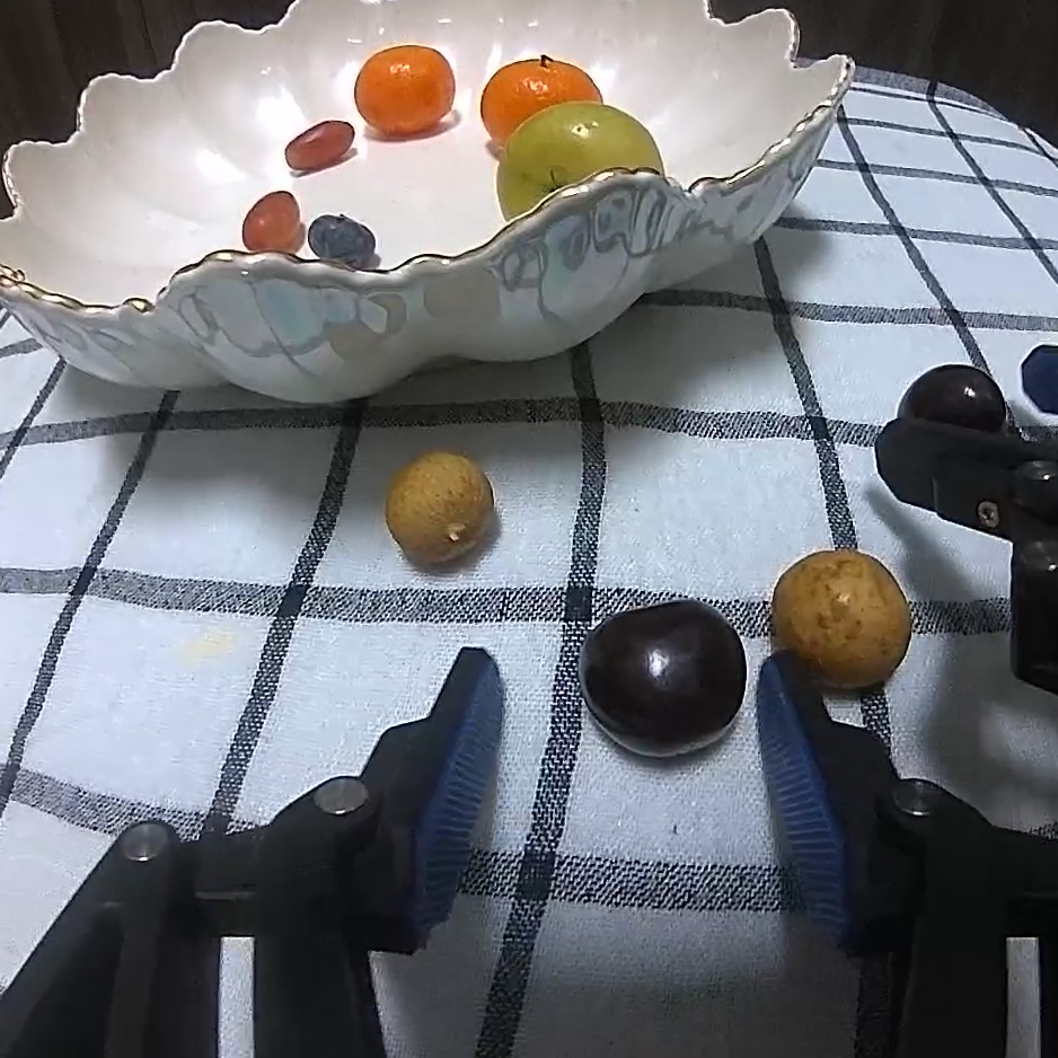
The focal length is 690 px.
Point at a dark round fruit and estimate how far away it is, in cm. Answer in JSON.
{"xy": [664, 672], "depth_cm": 10.9}
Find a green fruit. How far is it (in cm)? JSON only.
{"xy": [564, 143], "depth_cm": 16.8}
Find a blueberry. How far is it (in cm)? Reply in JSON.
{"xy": [338, 240], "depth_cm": 18.2}
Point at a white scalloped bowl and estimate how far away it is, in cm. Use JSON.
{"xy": [118, 261], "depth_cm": 17.9}
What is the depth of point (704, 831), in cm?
11.0
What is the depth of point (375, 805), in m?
0.08
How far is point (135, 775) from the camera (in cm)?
10.6
